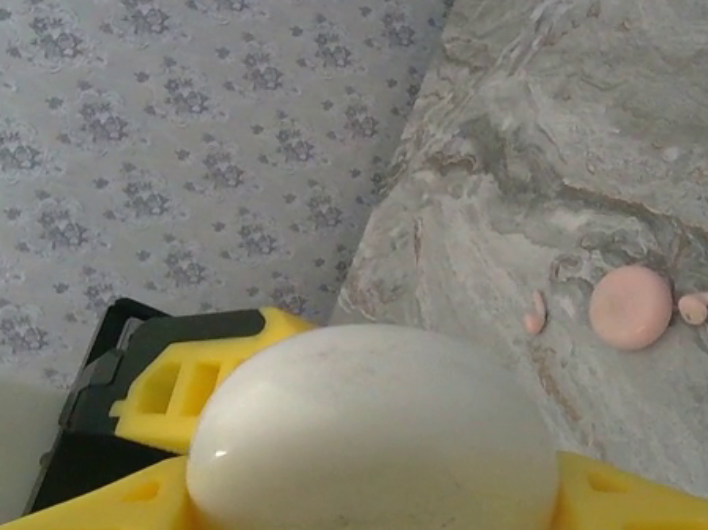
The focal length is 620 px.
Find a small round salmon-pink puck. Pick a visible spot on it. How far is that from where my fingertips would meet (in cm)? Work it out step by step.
Where the fingertips would meet: pixel (374, 491), depth ≈ 9.3 cm
Small round salmon-pink puck: pixel (629, 300), depth ≈ 35.2 cm
Ahead = object depth − fingertip depth = 35.2 − 9.3 = 25.9 cm
Right of the fingertips ≈ 14.9 cm
Down from the fingertips ≈ -1.1 cm
Distance = √(ahead² + right² + down²) = √(25.9² + 14.9² + (-1.1)²) = 29.9 cm
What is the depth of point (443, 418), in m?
0.073
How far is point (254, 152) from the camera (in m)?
0.689
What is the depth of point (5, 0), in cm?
56.2
